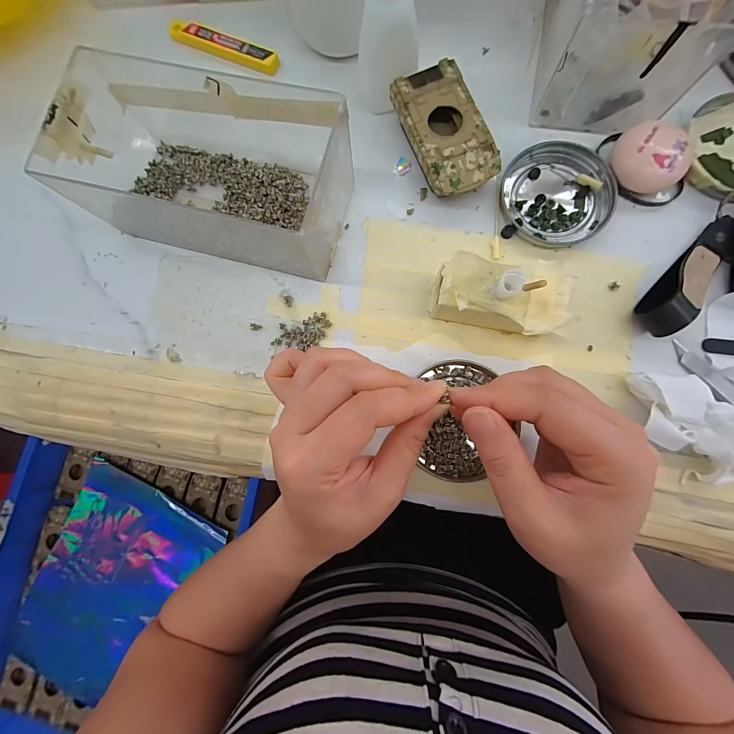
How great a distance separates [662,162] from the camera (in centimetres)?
21.2

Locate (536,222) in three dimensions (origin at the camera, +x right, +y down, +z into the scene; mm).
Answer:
(126, -107, 235)

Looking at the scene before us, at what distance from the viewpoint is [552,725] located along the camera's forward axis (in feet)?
0.541

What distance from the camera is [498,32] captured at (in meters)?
0.258

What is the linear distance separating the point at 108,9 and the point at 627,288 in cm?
51.7

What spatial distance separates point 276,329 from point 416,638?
233mm

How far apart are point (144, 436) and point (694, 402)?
367 millimetres

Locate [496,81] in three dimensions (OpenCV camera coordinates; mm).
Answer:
(105, -232, 256)

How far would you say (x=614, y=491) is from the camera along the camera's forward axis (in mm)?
133

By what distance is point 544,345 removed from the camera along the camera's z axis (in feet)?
0.738

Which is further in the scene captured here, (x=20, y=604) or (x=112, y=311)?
(x=20, y=604)

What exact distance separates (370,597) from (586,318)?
0.917 ft

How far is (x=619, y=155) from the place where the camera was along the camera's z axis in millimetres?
223

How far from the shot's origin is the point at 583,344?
0.223 metres

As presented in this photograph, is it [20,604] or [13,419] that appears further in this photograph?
[20,604]

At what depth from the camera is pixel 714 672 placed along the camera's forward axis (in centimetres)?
21.9

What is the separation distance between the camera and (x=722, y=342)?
218 mm

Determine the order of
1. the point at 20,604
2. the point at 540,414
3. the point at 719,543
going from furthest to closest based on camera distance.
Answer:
the point at 20,604 > the point at 719,543 > the point at 540,414

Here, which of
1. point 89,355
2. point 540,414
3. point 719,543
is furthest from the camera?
point 89,355

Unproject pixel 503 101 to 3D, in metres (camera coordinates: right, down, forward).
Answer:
(0.110, -0.214, 0.255)

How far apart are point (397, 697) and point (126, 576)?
1.709ft

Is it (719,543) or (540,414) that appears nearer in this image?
(540,414)

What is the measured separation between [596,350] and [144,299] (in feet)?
1.128
